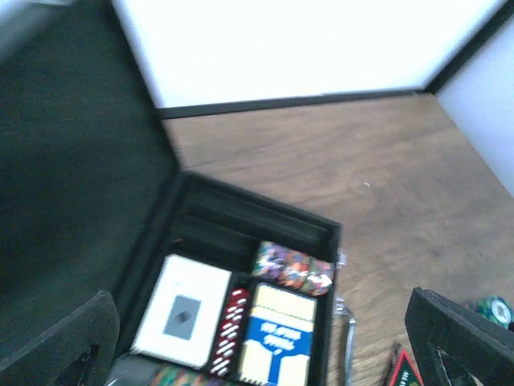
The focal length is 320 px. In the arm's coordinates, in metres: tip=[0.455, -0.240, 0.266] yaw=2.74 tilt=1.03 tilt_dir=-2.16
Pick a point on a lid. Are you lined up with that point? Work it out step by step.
Lid: pixel (88, 160)
Going straight down, the gripper lands at: (189, 365)
Error right in the picture: about -0.101 m
Error up in the picture: about 0.130 m
Picture right, in the arm's axes = (cos(yaw), sin(yaw)) = (cos(2.74), sin(2.74)) = (-0.920, 0.391)
Picture up, in the arm's axes = (-sin(yaw), cos(yaw)) = (-0.391, -0.920)
Move = error right * picture right + error up * picture up = -0.101 * (-0.920, 0.391) + 0.130 * (-0.391, -0.920) = (0.042, -0.159) m
Goal = tip + move = (0.455, -0.240) + (0.042, -0.159) = (0.497, -0.399) m
Length of the move = sqrt(0.042^2 + (-0.159)^2) = 0.164 m
Lined up (within 0.02 m)? 0.164 >= 0.02, so no
